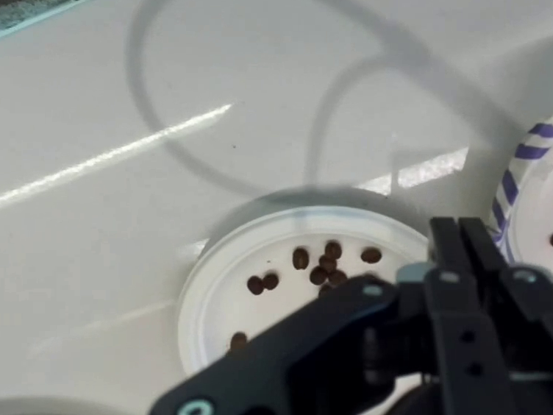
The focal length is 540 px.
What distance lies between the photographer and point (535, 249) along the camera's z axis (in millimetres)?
248

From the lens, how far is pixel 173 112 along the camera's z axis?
247 mm

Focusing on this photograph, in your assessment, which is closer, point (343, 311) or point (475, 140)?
point (343, 311)

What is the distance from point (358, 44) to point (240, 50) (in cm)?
5.0

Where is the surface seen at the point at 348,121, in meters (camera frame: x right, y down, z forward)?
(0.032, -0.039, 0.238)

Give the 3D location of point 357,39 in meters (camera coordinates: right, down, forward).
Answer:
(0.034, -0.071, 0.223)

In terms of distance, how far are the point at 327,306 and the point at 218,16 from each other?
156 millimetres

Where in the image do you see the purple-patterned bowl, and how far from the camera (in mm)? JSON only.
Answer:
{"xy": [543, 190], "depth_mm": 237}

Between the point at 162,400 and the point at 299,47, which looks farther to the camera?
the point at 299,47

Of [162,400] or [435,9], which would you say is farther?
[435,9]

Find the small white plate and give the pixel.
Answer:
(281, 315)

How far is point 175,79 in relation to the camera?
24.1 centimetres

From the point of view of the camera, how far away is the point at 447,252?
0.138 m

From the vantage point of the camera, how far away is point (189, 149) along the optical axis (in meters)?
0.253

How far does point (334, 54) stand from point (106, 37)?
3.76 inches

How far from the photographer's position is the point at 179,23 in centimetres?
23.2

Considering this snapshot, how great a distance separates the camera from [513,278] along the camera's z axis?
0.394 ft

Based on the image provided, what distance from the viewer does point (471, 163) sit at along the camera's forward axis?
0.777 feet

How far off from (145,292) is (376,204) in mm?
126
